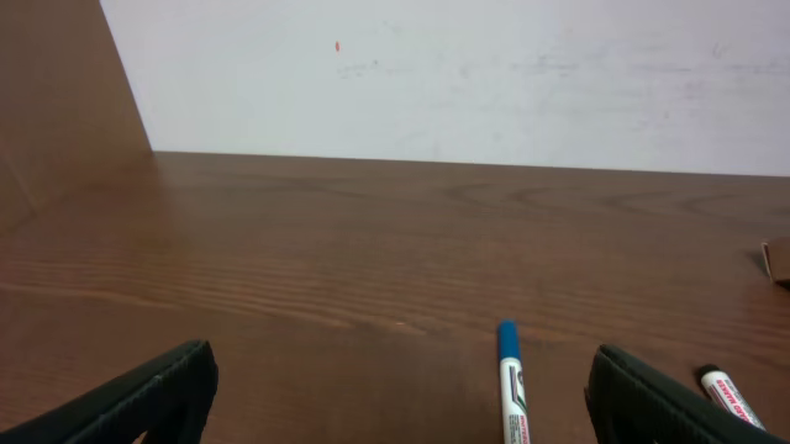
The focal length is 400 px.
The gap from the gripper tips to the blue-capped marker at (514, 400) is around 188 mm.
